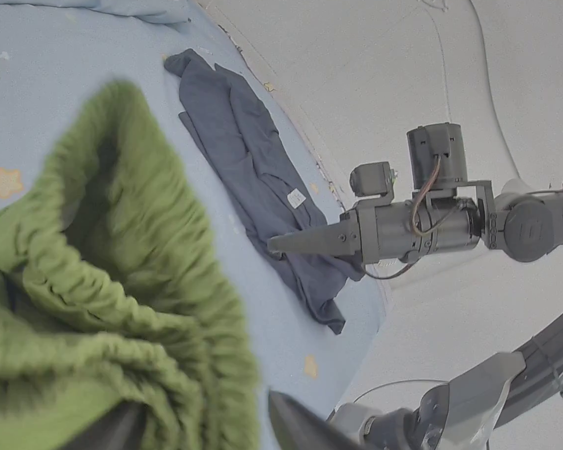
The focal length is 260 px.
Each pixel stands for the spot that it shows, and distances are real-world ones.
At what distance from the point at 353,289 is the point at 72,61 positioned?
0.682 meters

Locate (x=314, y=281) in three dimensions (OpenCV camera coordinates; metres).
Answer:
(0.056, 0.090, 0.421)

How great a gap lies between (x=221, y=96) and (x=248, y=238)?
13.20 inches

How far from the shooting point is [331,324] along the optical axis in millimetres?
402

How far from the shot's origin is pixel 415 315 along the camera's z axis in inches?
25.69

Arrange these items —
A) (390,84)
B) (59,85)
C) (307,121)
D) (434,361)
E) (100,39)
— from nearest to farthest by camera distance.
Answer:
(59,85), (100,39), (434,361), (390,84), (307,121)

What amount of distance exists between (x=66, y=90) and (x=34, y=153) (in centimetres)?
13.2

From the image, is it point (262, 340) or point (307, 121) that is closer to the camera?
point (262, 340)

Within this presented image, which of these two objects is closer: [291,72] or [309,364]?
[309,364]

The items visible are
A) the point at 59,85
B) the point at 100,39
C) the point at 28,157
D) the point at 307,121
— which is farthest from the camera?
the point at 307,121

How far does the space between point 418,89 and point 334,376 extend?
0.689 metres

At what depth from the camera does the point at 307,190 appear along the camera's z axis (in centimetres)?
60.7

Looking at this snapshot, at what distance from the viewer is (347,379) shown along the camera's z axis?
1.354ft

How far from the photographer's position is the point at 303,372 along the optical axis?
339mm

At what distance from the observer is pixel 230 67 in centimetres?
69.2

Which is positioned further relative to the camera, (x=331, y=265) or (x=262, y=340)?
(x=331, y=265)

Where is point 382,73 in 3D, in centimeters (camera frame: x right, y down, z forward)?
(29.1, -40.9, 66.1)

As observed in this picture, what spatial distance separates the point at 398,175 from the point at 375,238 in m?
0.530

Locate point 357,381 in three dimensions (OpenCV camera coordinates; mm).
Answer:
(157, 283, 435)

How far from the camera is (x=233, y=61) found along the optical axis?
0.732 meters

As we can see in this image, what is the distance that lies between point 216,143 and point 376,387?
0.533m

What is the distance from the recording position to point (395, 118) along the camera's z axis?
66.9 centimetres

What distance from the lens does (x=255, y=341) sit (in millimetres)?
300
